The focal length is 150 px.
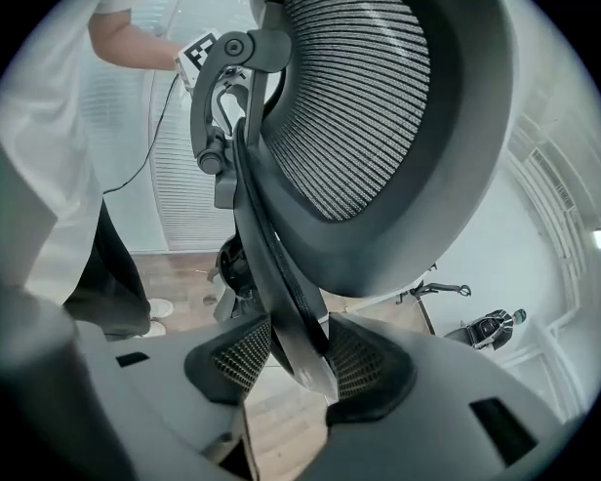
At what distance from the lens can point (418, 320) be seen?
215.6 cm

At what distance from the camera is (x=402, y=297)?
2.135m

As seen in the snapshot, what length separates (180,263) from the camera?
0.925 m

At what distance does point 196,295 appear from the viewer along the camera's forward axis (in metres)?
0.877

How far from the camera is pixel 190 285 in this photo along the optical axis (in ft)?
2.924

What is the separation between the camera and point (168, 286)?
2.617 ft

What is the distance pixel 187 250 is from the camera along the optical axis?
3.261ft
